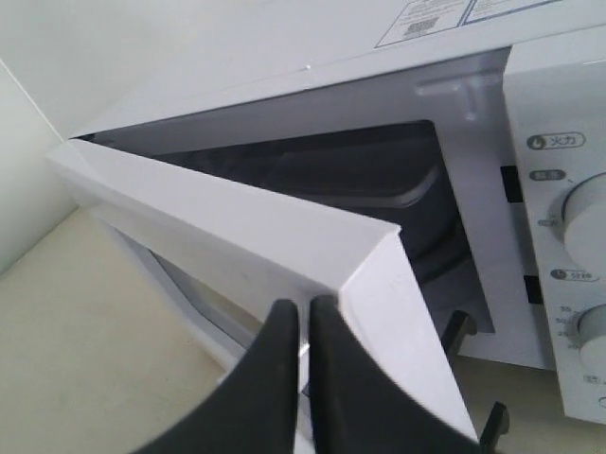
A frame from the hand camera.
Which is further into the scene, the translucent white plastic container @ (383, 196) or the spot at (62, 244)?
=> spot at (62, 244)
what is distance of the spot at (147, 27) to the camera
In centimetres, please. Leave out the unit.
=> 70.0
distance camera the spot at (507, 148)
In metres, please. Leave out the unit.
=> 0.216
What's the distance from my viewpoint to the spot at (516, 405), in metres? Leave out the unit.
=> 0.338
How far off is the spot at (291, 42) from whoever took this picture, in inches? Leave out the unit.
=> 14.0
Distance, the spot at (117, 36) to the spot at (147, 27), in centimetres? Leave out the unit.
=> 7.0
